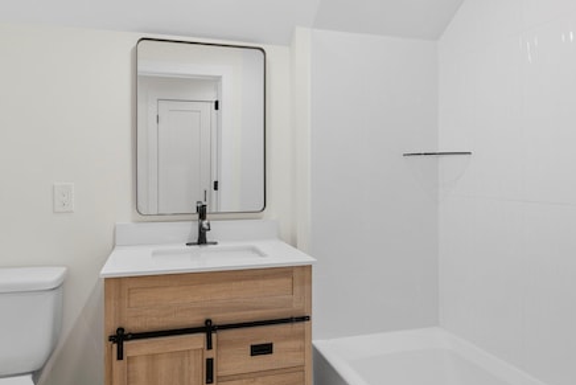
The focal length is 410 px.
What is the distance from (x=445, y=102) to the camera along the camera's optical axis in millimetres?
2139

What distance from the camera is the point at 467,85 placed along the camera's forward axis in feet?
6.55

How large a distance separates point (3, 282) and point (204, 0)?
1.40 m

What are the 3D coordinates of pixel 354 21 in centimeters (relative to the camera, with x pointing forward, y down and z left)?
(199, -83, -32)

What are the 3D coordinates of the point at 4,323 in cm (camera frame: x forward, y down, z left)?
(146, 49, 106)

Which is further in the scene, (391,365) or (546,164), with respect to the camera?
(391,365)

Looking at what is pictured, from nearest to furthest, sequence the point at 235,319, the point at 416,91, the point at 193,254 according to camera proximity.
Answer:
the point at 235,319 < the point at 193,254 < the point at 416,91

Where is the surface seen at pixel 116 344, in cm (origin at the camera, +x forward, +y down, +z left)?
(132, 50, 57)

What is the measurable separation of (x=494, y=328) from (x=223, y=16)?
73.1 inches

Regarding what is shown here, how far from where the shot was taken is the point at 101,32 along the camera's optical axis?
1.76m

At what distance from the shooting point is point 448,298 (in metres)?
2.16

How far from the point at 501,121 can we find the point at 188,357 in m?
1.59

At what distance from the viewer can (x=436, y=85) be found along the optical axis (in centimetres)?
219

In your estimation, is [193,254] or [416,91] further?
[416,91]

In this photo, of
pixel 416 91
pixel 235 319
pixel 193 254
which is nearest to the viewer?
pixel 235 319

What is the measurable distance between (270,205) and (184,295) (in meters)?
0.75

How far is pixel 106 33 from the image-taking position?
69.6 inches

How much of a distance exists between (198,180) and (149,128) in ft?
1.06

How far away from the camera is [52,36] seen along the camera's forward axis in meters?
1.69

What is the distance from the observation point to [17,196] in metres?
1.67

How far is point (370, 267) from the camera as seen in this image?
2.09 m

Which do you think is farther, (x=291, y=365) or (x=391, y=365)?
(x=391, y=365)

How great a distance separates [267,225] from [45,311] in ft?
3.31
